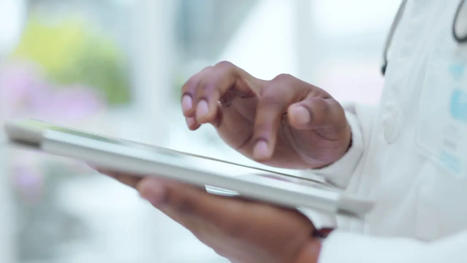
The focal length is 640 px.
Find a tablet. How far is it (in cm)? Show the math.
Position in the image: (184, 167)
Edge pixels: (4, 128), (371, 206)
Apparent size = sqrt((371 - 4)**2 + (206 - 128)**2) = 375 px
Physical size ~ 21.3 cm
Distance = focal length * physical size / apparent size = 640 * 21.3 / 375 = 36.4 cm
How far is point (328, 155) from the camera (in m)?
0.529
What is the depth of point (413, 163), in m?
0.435
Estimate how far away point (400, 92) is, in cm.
46.7
